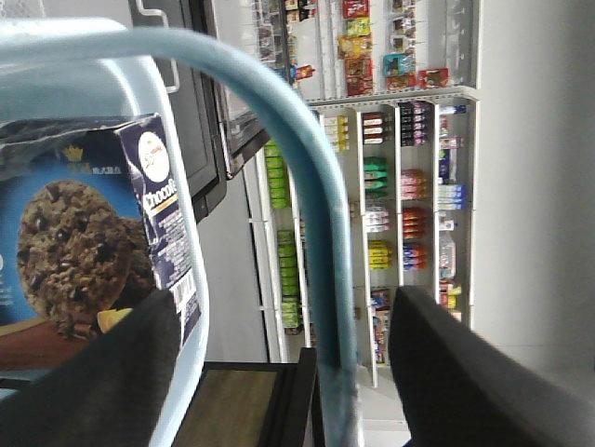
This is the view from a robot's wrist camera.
### Looking at this photo, what's the depth of the spot at <240, 86>? Use centimetres.
It's 9.7 cm away.

### Estimate the distance between the camera and the spot at <468, 408>. Use centimetres.
About 7.8 cm from the camera.

### Please determine whether the spot at <33, 74> is closer to the camera than the spot at <331, 335>. Return a boolean.
False

### How far away from the viewer does the spot at <41, 356> sit? Use centimetres.
Around 25.6 cm.

### what is distance of the spot at <132, 75> to the camera
Use centimetres.
Close to 26.7 cm.

### From where this photo was taken, how far away is the spot at <57, 315>? Use centimetres.
It's 24.9 cm away.

